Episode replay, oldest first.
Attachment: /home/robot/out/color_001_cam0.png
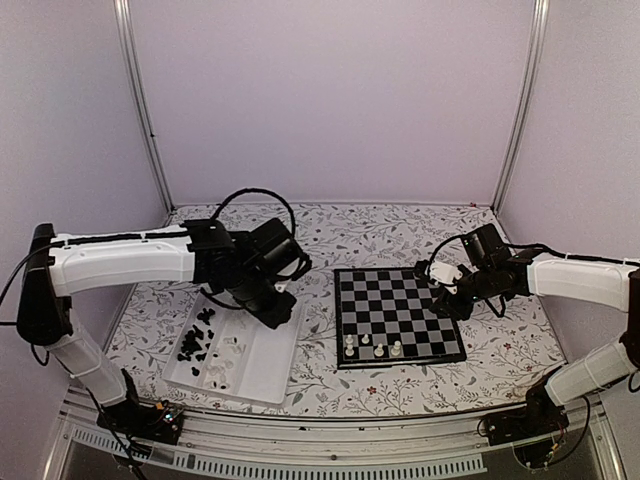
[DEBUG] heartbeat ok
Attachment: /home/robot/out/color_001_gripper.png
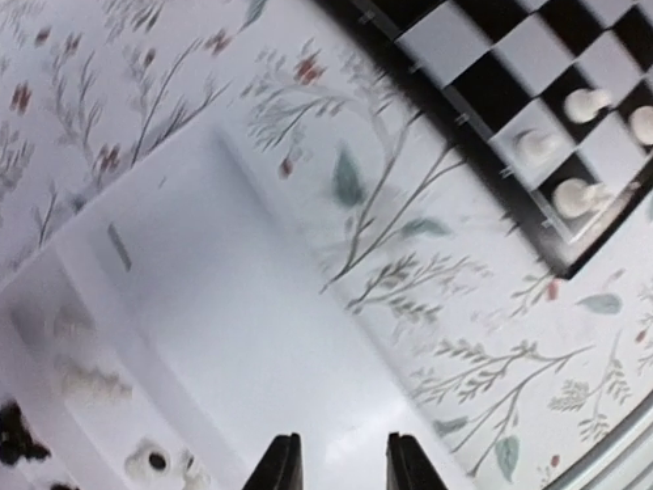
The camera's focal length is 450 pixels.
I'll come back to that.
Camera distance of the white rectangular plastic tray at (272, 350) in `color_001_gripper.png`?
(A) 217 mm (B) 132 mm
A
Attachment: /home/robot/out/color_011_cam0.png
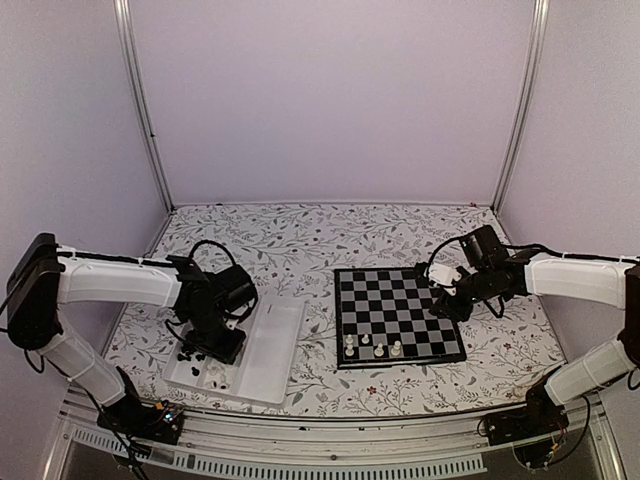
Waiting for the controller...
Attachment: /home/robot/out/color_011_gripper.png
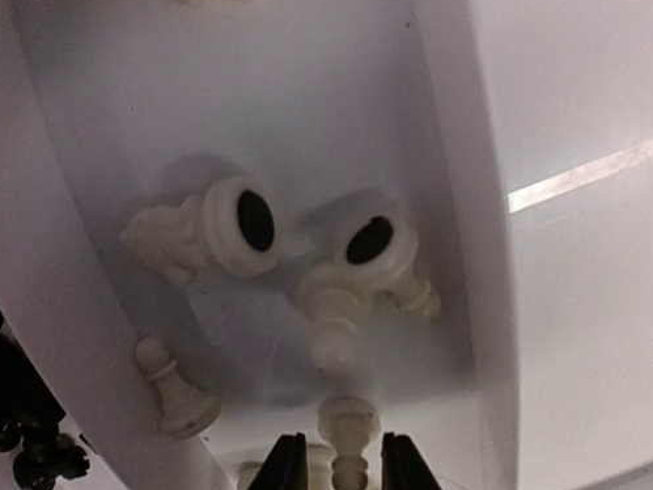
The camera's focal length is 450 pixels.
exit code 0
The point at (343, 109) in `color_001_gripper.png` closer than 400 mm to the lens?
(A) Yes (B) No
A
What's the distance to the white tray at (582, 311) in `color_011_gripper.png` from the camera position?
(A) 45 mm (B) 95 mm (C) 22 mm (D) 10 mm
B
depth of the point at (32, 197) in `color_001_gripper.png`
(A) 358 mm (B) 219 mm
B
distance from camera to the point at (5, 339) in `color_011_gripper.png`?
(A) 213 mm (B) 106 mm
B
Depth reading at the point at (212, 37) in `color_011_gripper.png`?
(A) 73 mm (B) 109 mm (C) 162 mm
A
